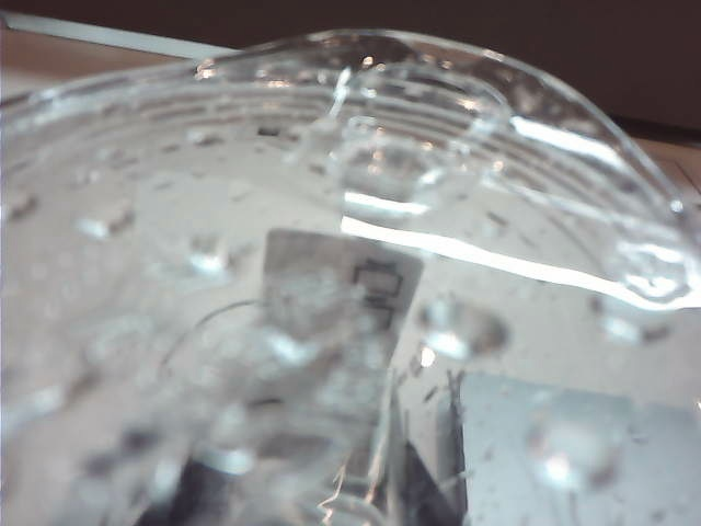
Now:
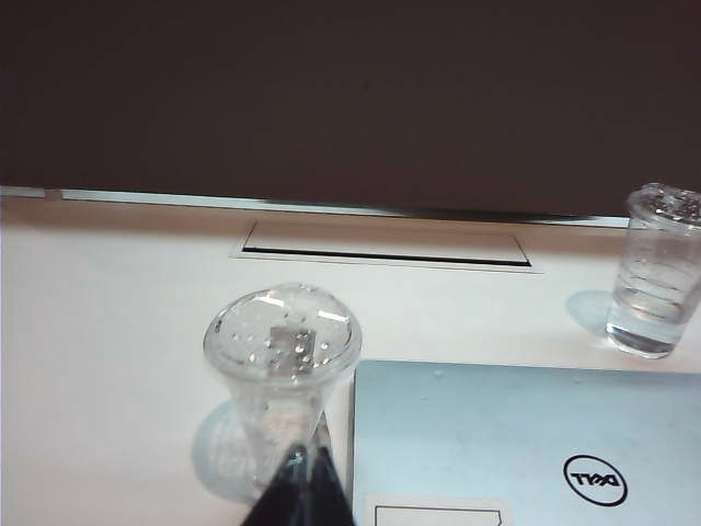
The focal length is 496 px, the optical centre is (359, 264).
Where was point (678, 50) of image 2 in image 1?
out of view
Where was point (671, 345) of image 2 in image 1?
out of view
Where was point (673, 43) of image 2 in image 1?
out of view
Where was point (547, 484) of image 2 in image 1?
out of view
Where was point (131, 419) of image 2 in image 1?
out of view
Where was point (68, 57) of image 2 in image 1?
out of view
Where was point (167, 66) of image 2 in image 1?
out of view
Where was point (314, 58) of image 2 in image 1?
out of view
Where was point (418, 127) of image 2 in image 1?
out of view
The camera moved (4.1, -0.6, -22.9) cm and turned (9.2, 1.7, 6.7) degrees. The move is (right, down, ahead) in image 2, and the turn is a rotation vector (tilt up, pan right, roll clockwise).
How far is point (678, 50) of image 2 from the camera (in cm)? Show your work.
Same point in image 1: out of view, so can't triangulate
Depth ≈ 62.6 cm
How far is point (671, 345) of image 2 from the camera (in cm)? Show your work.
Same point in image 1: out of view, so can't triangulate
Depth ≈ 48.5 cm
